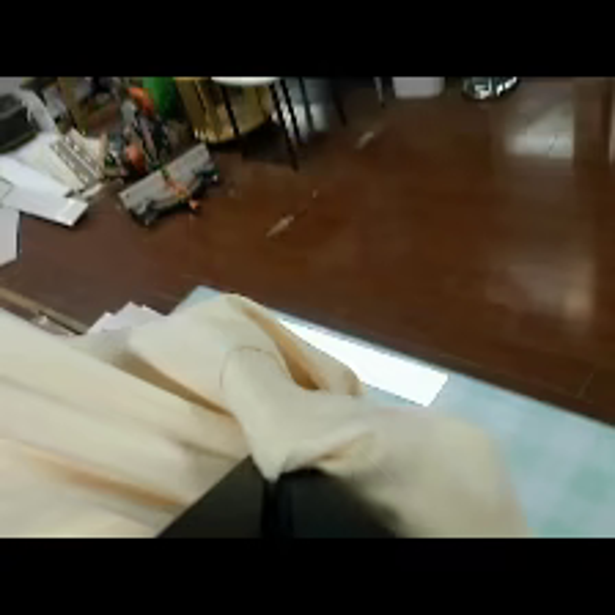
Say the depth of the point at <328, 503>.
0.149 meters

